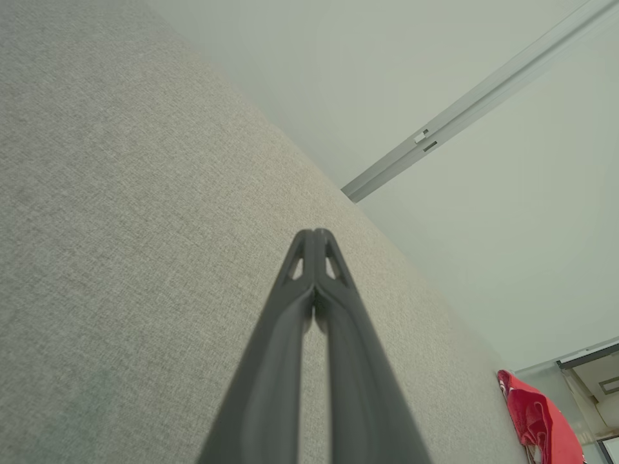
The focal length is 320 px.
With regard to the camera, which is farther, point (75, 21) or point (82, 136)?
point (75, 21)

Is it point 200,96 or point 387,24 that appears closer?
point 200,96

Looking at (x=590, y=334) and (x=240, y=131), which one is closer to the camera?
(x=240, y=131)

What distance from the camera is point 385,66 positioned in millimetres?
665

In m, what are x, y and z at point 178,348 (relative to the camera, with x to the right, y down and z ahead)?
(-0.075, 0.067, 0.179)

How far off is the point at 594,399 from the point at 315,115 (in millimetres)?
5010

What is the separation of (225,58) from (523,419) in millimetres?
890

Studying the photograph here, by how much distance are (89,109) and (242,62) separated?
1.836 feet

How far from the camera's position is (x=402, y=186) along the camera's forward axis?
0.836 meters

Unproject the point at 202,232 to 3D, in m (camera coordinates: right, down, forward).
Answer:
(-0.079, 0.001, 0.229)

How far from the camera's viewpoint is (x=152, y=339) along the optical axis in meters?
0.171

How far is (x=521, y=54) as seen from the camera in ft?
2.044

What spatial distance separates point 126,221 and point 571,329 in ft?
4.482

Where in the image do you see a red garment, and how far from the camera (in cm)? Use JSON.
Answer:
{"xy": [539, 421], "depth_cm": 47.6}

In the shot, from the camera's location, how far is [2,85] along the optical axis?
177 millimetres

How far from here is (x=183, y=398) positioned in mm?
169

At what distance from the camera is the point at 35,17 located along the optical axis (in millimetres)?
224

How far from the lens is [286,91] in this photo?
2.347 ft
